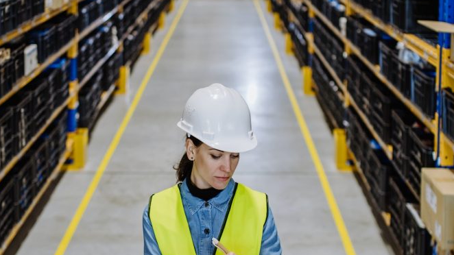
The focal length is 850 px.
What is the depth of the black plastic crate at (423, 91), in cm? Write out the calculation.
Edges: (431, 65), (431, 118)
Actual span ≈ 36.0 cm
Span in the image = 118 − 65 = 53 px
Distance from the camera = focal length × actual span / span in the image = 850 × 36.0 / 53 = 577.4 cm
